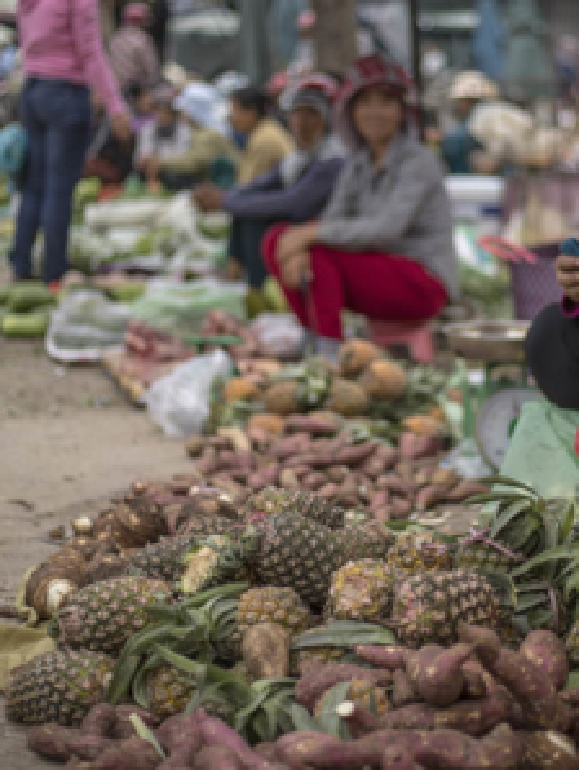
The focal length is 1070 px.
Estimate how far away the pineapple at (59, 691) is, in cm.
204.5
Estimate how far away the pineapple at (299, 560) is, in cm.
224.6
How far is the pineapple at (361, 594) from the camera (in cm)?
211.5
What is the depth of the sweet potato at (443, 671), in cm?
178.0
